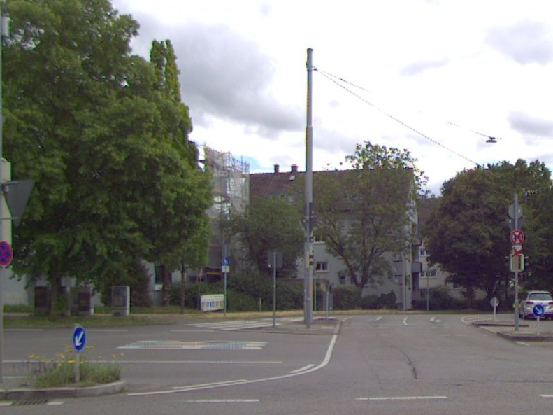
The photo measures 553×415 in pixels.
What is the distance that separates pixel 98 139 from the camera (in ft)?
90.6

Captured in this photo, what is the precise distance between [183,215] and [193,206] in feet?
2.62

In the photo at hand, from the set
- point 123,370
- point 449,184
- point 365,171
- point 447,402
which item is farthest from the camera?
point 365,171

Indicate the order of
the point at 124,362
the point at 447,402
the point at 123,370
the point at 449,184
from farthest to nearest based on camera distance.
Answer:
the point at 449,184, the point at 124,362, the point at 123,370, the point at 447,402

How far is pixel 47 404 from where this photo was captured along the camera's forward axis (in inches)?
424

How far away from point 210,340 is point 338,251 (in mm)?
49186

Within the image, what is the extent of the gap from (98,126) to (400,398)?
19946 millimetres

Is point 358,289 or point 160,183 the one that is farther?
point 358,289

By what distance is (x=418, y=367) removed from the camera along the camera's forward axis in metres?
14.5

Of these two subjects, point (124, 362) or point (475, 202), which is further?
point (475, 202)

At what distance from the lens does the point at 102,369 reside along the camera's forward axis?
40.6ft

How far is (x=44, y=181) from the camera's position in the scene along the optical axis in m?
27.6

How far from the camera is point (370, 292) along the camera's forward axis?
202 feet

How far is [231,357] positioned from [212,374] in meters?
2.76

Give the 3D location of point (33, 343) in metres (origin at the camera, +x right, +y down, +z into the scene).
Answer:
(-6.54, 3.63, 20.05)

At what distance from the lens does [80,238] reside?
97.0 feet

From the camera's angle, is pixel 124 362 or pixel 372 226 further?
pixel 372 226

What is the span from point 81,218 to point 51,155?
284 cm

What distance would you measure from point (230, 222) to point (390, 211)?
1894cm

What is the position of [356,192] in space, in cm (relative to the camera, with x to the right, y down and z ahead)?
(816, -142, 6911)

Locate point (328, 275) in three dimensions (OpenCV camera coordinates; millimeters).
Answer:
(5300, 6535, 68899)

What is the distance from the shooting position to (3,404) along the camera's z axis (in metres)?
10.8

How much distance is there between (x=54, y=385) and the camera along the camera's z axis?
1167cm
